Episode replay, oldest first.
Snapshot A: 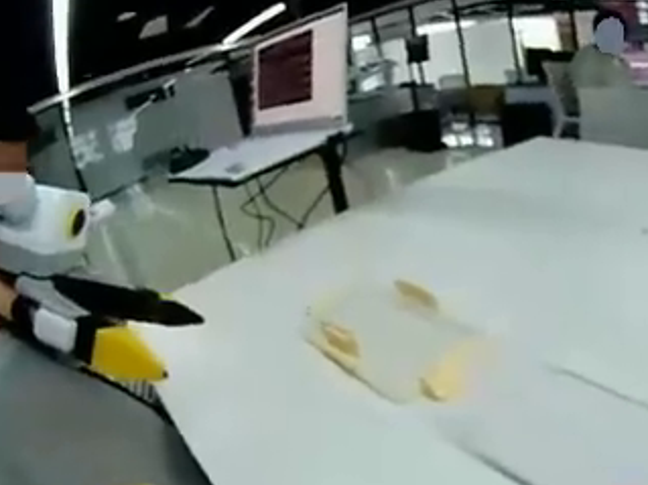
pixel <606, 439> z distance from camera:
22.1 cm
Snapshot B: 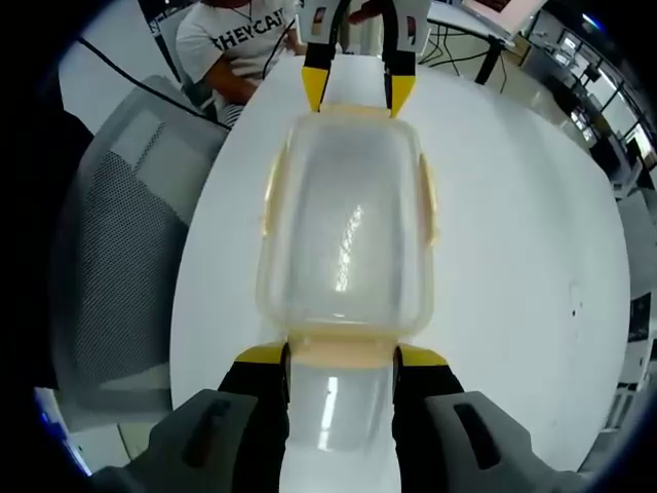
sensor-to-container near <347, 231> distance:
18.9 cm
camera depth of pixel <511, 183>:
24.0 cm
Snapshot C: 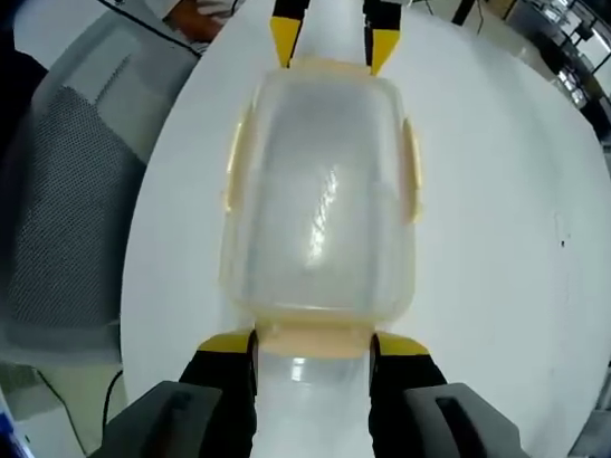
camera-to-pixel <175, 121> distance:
23.9 cm
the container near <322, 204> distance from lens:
18.6 cm
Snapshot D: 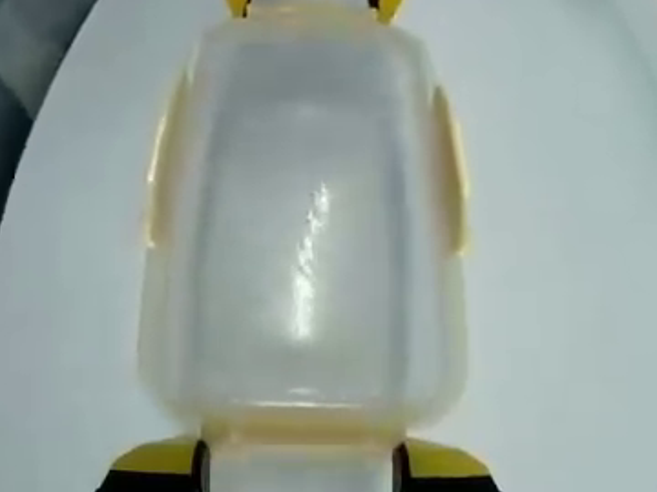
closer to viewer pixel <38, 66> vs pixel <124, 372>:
pixel <124, 372>
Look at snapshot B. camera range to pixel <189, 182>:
25.3 cm
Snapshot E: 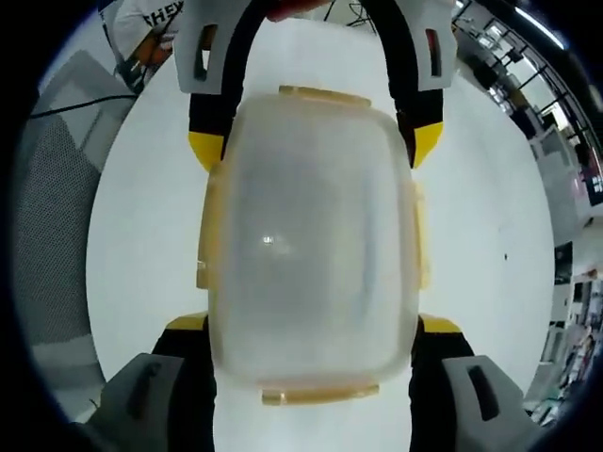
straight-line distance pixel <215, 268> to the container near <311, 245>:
7.9 cm
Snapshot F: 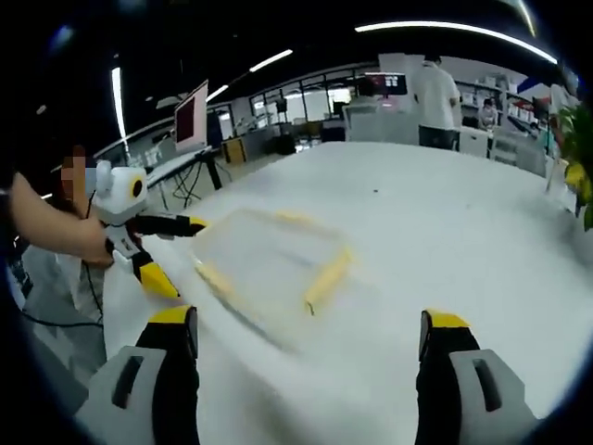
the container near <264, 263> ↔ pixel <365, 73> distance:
337.5 cm
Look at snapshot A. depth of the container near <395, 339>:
39.4 cm
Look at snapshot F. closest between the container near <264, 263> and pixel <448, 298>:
pixel <448, 298>
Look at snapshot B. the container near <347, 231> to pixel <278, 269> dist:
6.8 cm
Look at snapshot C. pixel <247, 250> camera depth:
17.8 cm
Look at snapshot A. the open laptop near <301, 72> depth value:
85.5 cm
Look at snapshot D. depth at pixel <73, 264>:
18.7 cm
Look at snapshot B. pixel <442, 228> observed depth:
22.3 cm
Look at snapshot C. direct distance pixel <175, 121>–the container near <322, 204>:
21.4 cm
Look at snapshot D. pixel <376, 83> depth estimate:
23.2 cm
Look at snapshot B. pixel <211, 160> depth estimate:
27.2 cm
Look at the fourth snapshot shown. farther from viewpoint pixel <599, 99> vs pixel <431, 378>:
pixel <599, 99>
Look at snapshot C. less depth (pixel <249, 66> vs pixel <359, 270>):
pixel <359, 270>
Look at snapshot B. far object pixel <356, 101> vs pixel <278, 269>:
pixel <356, 101>
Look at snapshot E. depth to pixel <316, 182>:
16.7 cm
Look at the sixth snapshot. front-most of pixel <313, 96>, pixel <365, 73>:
pixel <365, 73>
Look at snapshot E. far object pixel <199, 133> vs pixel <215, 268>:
pixel <215, 268>
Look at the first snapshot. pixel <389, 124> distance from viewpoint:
510.1 cm
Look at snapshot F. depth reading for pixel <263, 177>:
65.4 cm
